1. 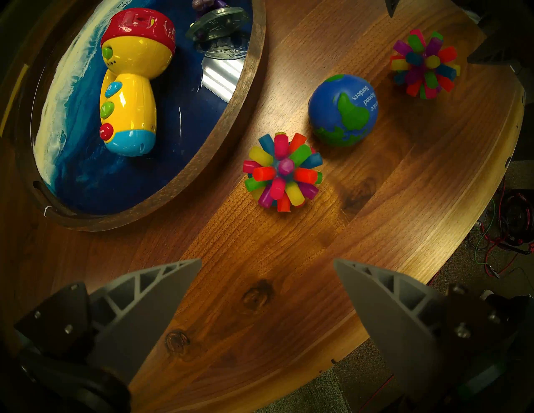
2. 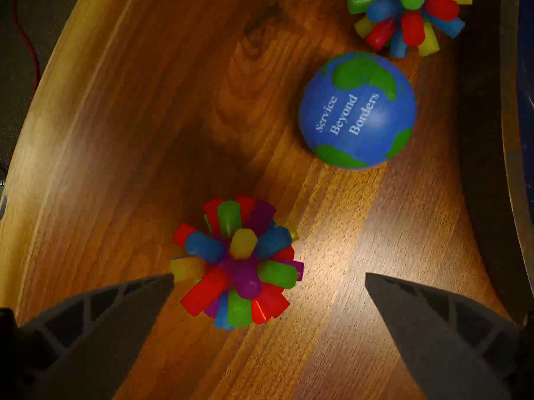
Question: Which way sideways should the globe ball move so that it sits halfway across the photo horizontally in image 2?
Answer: left

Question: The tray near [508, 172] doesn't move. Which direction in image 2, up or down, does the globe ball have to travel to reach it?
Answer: down

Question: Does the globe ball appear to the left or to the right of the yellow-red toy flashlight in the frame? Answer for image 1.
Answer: right

